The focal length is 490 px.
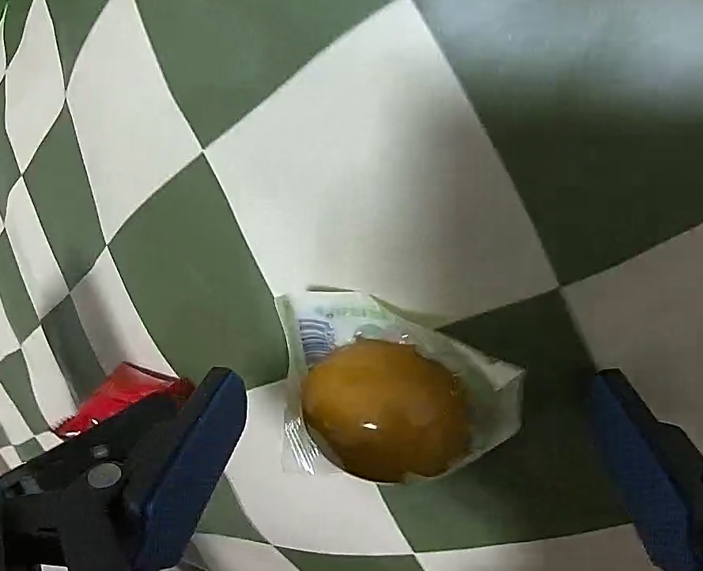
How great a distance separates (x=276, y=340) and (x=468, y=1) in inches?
4.47

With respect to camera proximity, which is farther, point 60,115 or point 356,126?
point 60,115

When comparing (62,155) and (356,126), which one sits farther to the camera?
(62,155)

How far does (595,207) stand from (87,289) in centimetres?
22.4

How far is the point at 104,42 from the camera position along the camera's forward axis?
0.164m

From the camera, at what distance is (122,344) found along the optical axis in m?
0.211

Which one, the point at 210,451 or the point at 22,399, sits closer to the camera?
the point at 210,451

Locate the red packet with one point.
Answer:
(122, 398)

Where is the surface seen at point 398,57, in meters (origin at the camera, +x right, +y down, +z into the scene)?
(0.010, -0.053, 0.104)

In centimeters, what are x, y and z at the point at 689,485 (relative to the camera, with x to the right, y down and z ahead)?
(5.7, 3.7, 6.5)

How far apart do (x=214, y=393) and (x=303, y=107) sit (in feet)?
0.245

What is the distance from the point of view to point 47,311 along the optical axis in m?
0.259

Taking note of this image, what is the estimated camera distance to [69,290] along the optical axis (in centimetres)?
23.3

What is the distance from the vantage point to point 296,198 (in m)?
0.132

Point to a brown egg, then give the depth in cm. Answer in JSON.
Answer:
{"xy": [389, 408], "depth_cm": 11.4}

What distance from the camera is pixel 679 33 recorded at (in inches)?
2.80

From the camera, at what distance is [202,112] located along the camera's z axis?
0.465 ft

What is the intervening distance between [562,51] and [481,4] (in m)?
0.021

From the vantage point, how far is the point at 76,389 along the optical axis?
266 mm
